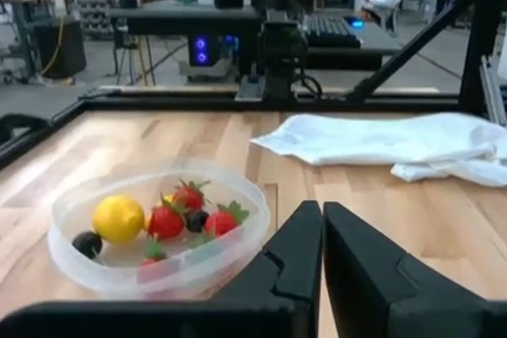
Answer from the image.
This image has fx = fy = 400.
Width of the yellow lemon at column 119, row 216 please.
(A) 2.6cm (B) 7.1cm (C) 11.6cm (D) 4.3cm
D
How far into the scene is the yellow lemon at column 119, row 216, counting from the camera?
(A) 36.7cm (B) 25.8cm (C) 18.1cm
A
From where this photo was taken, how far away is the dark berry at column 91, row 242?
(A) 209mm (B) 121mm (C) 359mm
C
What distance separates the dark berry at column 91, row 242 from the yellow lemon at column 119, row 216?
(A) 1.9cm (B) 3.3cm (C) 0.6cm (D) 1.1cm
B
